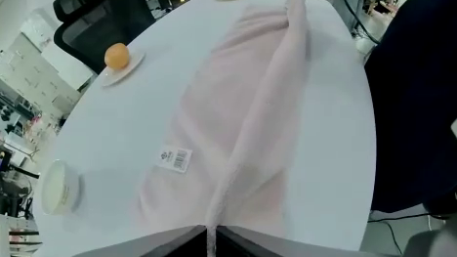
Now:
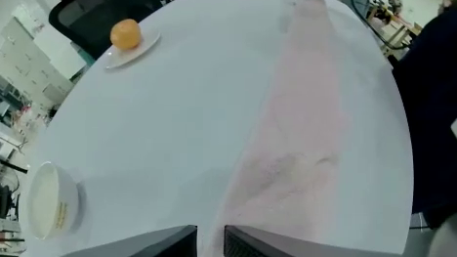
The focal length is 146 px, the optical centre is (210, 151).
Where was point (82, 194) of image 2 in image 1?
[82, 183]
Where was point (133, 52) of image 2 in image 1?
[124, 70]
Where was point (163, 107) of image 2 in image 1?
[141, 114]
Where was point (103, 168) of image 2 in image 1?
[98, 162]
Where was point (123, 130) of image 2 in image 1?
[113, 134]
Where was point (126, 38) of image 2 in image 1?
[117, 60]
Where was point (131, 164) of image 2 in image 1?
[117, 158]
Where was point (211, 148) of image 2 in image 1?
[169, 141]
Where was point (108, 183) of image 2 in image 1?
[101, 172]
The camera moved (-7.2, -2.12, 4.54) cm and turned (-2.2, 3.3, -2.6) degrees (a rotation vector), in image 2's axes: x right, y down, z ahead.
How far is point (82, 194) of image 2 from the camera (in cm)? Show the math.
Same point in image 1: (82, 183)
Lens distortion: too large to triangulate
Depth by eye ≈ 16.6 cm
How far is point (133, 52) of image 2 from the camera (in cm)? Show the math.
Same point in image 1: (124, 70)
Lens distortion: too large to triangulate
Depth by eye ≈ 26.6 cm
